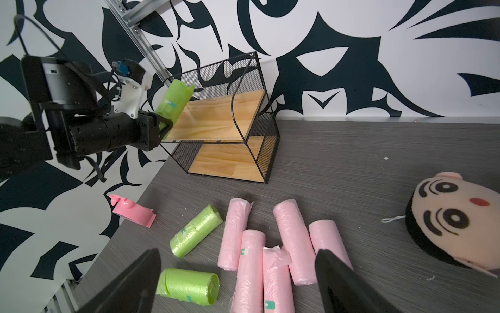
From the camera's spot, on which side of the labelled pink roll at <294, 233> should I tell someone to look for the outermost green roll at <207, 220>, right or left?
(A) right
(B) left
(B)
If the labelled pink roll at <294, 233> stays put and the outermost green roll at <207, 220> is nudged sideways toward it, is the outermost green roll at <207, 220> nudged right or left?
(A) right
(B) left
(A)
